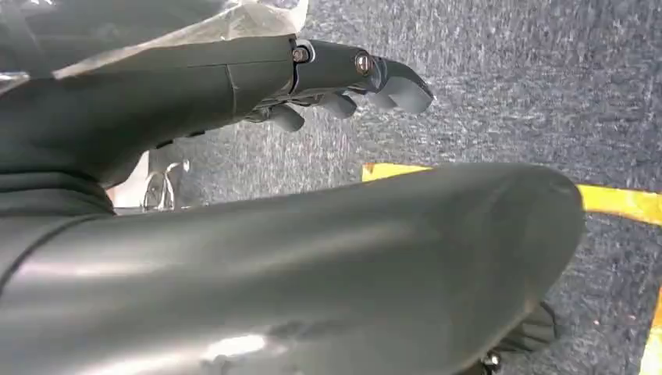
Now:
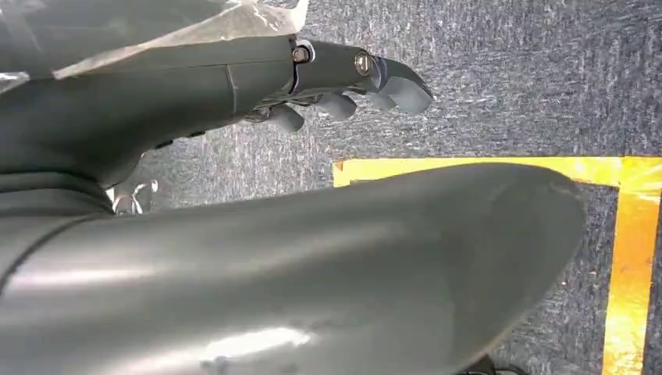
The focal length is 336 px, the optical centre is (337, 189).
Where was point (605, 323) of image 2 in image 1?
[639, 371]
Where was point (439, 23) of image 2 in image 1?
[492, 30]
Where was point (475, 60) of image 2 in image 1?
[526, 74]
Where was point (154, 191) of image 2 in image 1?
[186, 170]
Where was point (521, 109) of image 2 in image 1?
[571, 132]
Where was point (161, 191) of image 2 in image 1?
[191, 172]
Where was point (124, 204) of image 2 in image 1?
[157, 180]
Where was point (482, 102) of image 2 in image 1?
[528, 120]
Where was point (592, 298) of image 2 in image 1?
[627, 343]
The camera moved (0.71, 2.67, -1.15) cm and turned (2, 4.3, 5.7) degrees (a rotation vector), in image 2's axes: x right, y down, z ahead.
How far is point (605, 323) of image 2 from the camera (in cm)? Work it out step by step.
In image 1: (639, 371)
Lens distortion: small
Corrected for the turn = (639, 371) rotated by (-2, -4.3, -5.7) degrees = (617, 346)
Parallax in y = 346 - 323 = 23 px
Pixels from centre = 346 - 189 = 157 px
Depth = (focal length · move down - pixels from centre · move ahead) / parallax = (336 · 2.67 - 157 · (-1.15)) / 23 = (897.12 - (-180.55)) / 23 = 1077.67 / 23 = 46.9 cm
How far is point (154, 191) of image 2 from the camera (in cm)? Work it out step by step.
In image 1: (186, 170)
Lens distortion: small
Corrected for the turn = (186, 170) rotated by (-2, -4.3, -5.7) degrees = (154, 198)
Parallax in y = 198 - 191 = 7 px, too small to triangulate
Estimated depth ≈ 117.4 cm
